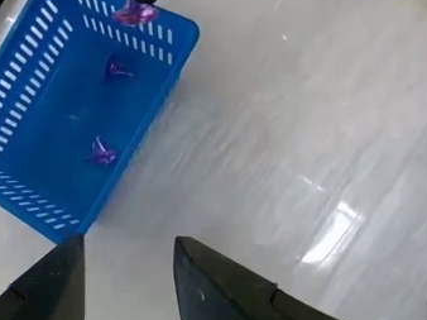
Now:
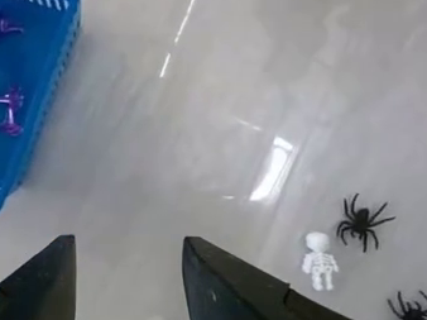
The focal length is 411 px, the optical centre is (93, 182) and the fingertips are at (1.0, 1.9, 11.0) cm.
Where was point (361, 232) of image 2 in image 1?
out of view
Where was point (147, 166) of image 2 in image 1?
[218, 218]
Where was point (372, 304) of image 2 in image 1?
out of view
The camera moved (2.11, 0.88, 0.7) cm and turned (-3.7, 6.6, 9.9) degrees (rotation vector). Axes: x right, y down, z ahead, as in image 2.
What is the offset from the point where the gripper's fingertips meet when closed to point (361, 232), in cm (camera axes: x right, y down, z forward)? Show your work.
Same point in image 1: out of view, so can't triangulate
Depth: about 24.9 cm
Right of the camera: about 16.4 cm
Down from the camera: about 3.1 cm
Offset = (right, down, depth) - fingertips = (16.4, 3.1, 24.9) - (1.0, 1.9, 11.0) = (15.4, 1.2, 13.9) cm
Between the fingers? no
